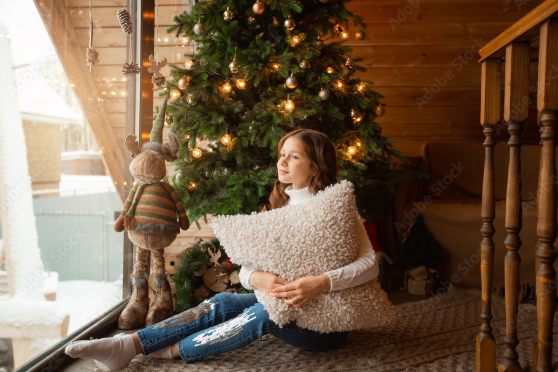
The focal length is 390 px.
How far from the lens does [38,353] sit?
129 centimetres

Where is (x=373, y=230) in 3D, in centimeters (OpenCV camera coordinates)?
(58, 27, 236)

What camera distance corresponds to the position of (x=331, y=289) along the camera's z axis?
1194mm

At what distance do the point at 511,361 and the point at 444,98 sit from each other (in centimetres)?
247

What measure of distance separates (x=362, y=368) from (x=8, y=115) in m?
1.36

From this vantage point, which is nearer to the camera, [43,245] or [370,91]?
[43,245]

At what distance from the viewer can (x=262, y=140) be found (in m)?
1.78

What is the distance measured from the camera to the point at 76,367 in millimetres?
1331

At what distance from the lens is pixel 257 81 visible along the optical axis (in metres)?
1.73

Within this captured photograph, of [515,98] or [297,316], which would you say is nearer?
[515,98]

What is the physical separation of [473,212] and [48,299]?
221 centimetres

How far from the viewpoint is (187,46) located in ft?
8.60

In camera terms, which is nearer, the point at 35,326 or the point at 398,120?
the point at 35,326

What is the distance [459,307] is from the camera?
6.52 feet

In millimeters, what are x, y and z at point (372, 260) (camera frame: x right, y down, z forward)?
(306, 244, 1258)

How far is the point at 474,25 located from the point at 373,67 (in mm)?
731

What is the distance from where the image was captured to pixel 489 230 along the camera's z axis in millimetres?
1177

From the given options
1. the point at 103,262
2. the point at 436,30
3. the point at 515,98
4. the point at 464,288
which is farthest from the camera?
the point at 436,30

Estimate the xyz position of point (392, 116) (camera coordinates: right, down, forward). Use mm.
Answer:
(939, -574, 3209)

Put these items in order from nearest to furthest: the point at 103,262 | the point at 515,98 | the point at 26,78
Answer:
the point at 515,98, the point at 26,78, the point at 103,262

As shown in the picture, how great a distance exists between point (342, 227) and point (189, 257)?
3.21 feet

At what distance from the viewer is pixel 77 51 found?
1489mm

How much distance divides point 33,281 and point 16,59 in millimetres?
681
